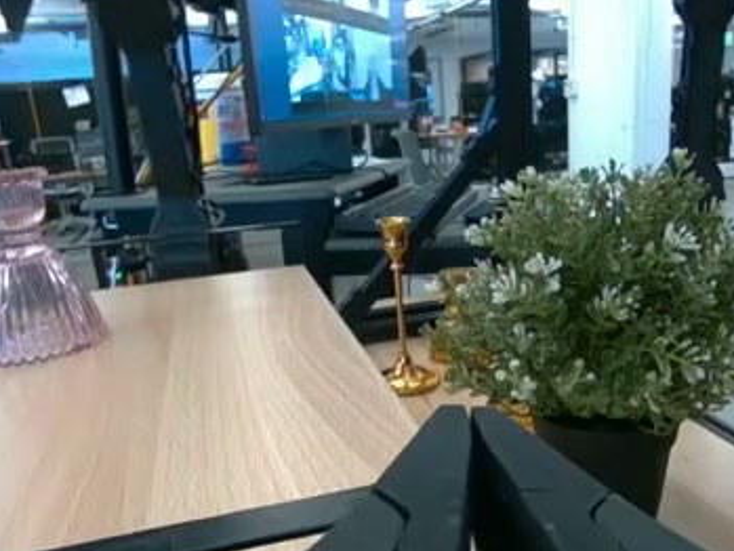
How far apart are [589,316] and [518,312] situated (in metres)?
0.033

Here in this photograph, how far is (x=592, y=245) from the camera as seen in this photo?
1.018ft

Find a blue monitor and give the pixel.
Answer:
(322,26)

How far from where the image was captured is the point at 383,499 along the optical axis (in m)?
0.071

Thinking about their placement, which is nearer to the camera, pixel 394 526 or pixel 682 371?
pixel 394 526

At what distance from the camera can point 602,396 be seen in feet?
1.006

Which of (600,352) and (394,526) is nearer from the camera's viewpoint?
(394,526)

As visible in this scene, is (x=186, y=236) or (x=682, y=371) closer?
(x=682, y=371)

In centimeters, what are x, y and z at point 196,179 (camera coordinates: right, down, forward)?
(-17.1, -9.6, 70.5)

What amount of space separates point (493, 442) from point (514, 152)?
729 mm

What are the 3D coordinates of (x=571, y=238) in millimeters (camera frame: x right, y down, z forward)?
(95, -17, 312)

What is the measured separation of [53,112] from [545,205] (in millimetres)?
3861

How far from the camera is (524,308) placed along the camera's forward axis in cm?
31.6

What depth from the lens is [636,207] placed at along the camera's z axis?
30.7 cm

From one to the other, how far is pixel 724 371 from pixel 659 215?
0.256ft

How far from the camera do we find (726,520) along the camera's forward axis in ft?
1.114

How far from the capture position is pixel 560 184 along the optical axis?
32.1cm

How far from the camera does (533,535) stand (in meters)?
0.068
